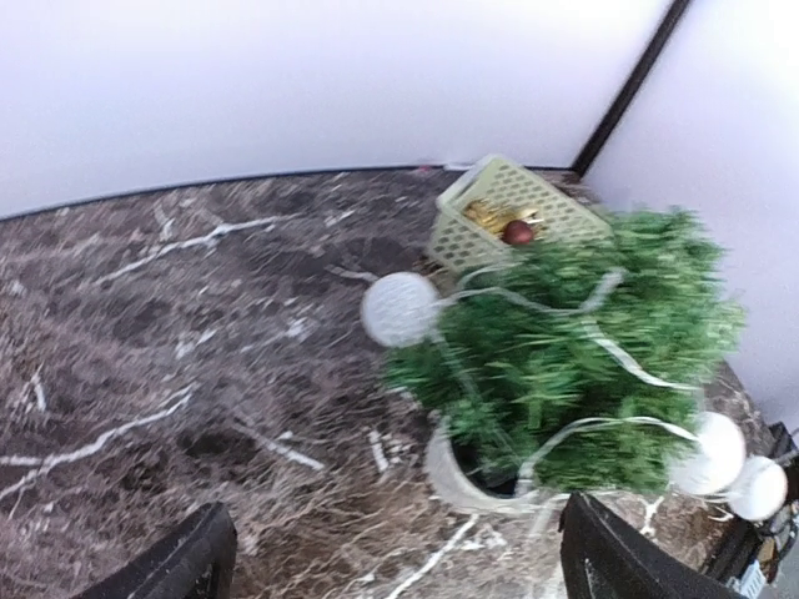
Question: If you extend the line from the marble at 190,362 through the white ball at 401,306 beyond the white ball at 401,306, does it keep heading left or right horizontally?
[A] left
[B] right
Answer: [B]

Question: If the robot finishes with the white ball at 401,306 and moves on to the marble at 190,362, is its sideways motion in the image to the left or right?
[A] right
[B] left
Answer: [B]

